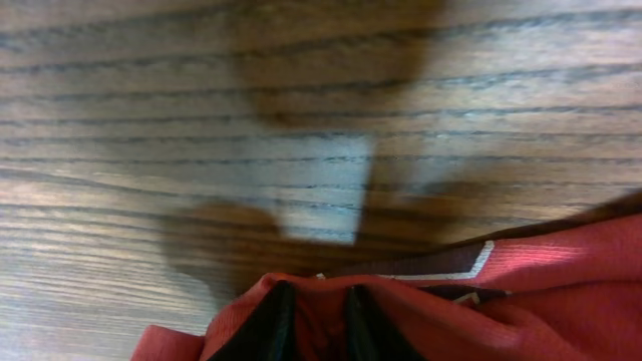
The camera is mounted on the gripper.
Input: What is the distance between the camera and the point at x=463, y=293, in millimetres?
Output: 86 mm
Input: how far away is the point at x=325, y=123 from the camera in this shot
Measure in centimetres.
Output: 6.0 cm
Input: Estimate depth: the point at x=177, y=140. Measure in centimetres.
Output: 6.6 cm
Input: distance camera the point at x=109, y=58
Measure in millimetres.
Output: 55 mm
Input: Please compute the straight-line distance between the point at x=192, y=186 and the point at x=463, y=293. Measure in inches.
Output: 2.9 in
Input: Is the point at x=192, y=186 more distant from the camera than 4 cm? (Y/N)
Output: Y
